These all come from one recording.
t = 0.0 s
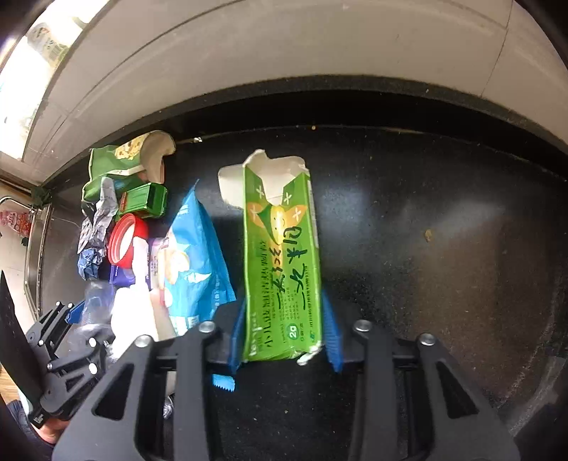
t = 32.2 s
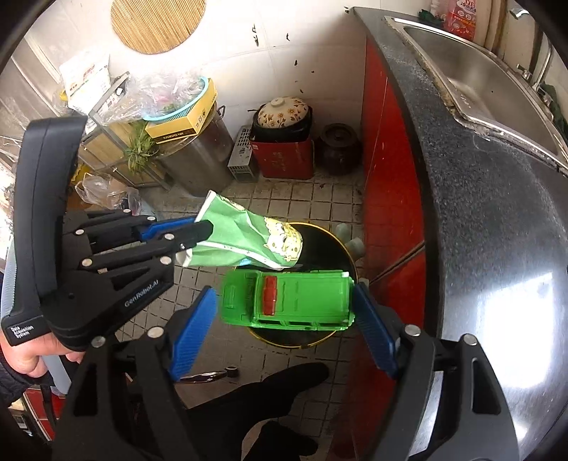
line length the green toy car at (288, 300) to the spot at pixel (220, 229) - 8.8 centimetres
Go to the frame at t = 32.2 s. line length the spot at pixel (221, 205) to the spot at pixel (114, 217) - 9.0 centimetres
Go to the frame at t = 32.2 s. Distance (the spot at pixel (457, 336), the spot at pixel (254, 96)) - 112.9 centimetres
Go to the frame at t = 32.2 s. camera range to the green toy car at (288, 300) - 10.9 centimetres
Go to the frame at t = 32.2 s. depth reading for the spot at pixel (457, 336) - 10.0 centimetres
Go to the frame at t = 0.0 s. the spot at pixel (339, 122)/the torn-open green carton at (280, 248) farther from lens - the spot at pixel (339, 122)
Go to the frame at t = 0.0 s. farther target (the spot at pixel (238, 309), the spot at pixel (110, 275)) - the spot at pixel (110, 275)
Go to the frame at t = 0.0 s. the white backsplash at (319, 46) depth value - 10.5 centimetres
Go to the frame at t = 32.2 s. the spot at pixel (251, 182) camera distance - 112.4 centimetres
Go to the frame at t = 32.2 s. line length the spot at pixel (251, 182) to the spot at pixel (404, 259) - 94.9 centimetres
